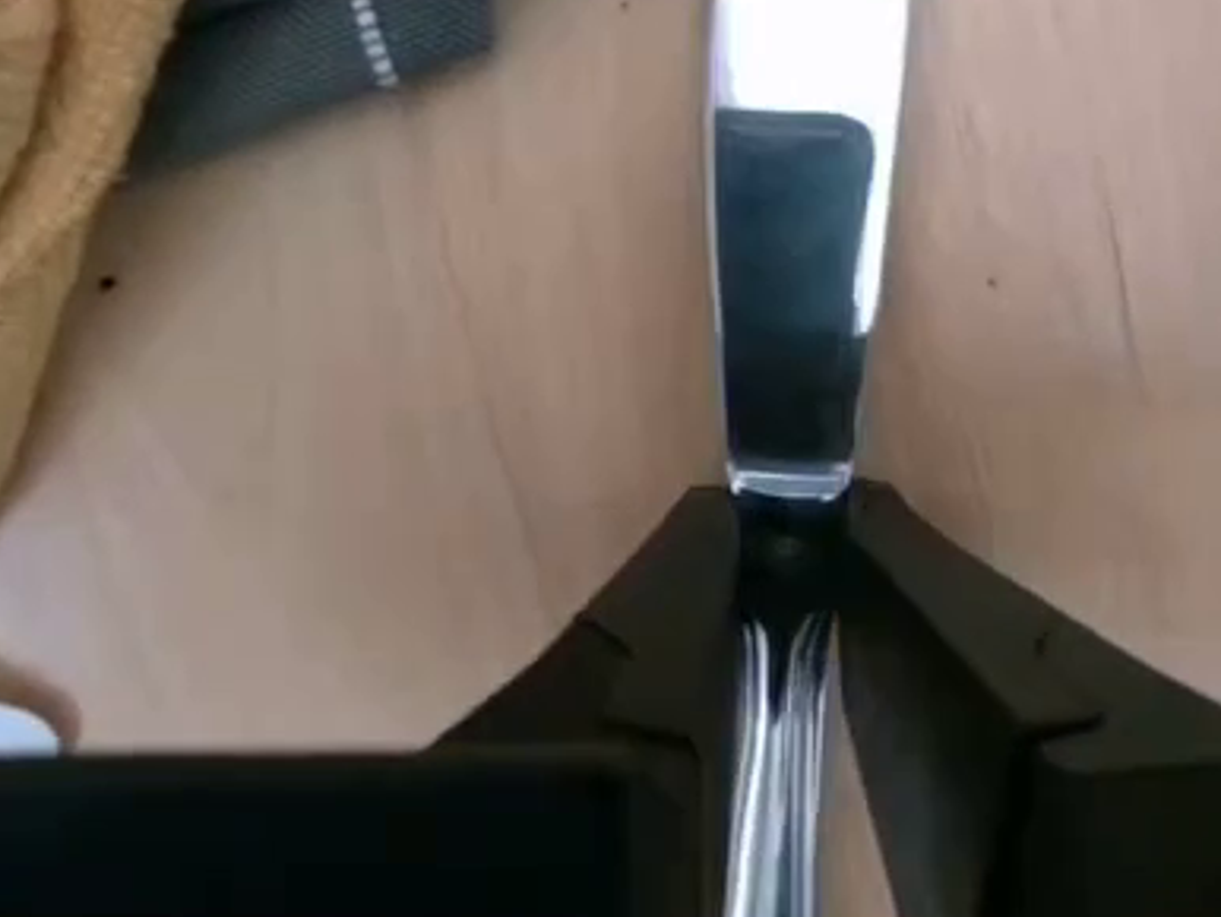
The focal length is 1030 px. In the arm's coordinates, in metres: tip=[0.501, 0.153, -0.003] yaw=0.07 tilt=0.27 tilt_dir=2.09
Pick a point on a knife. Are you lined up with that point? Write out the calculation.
Knife: at (789, 276)
Going straight down, the gripper lands at: (789, 545)
Gap right in the picture ≈ 0.000 m
Gap up in the picture ≈ 0.028 m
Picture right, in the arm's axes = (cos(yaw), sin(yaw)) = (cos(0.07), sin(0.07)) = (0.998, 0.070)
Picture up, in the arm's axes = (-sin(yaw), cos(yaw)) = (-0.070, 0.998)
Move = gap right × picture right + gap up × picture up = 0.000 × (0.998, 0.070) + 0.028 × (-0.070, 0.998) = (-0.002, 0.028) m
New position = tip + move = (0.501, 0.153) + (-0.002, 0.028) = (0.499, 0.181) m
Distance to move = √((-0.002)² + 0.028²) = 0.028 m
Lined up (within 0.02 m)? 0.028 ≥ 0.02, so no
